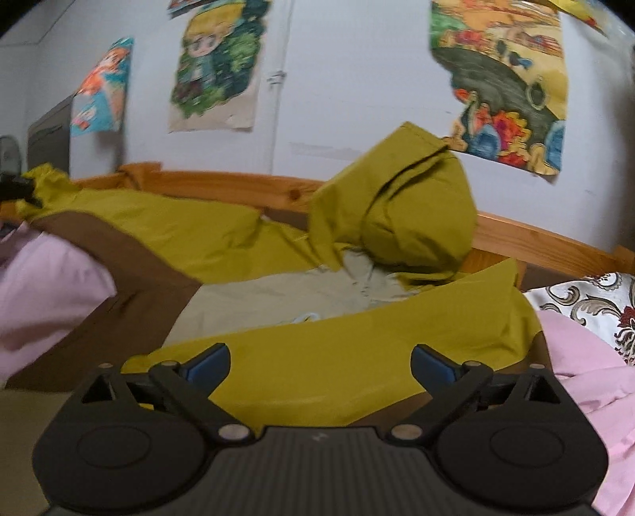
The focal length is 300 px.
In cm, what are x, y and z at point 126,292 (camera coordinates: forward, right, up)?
(31.7, -24.7, -1.9)

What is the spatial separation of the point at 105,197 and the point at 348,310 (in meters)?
0.46

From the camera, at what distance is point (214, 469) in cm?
4.3

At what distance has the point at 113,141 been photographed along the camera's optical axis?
671 mm

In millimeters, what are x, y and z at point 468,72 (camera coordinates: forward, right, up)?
(352, 243, 338)

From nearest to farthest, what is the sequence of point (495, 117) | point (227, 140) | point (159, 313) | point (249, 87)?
point (159, 313)
point (495, 117)
point (249, 87)
point (227, 140)

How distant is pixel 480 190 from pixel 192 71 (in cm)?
65.8

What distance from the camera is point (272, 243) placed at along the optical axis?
469mm

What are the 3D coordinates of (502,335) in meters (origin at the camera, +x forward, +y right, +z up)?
(0.262, 0.190, -0.061)

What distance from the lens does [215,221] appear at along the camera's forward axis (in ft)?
1.43

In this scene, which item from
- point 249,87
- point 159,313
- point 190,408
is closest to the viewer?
point 190,408

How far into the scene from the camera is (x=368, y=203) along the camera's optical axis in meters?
0.38

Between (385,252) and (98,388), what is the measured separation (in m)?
0.38

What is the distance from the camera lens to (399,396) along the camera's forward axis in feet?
0.78

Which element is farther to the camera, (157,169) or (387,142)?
(157,169)

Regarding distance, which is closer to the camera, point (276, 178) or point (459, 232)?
point (459, 232)

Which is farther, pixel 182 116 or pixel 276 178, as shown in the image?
pixel 182 116

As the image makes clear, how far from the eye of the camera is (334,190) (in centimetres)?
40.0

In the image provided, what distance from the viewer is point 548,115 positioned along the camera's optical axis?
1.065ft

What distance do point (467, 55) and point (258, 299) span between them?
0.52 m

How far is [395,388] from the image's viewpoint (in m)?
0.24

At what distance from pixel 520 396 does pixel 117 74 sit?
0.98m

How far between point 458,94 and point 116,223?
0.58m
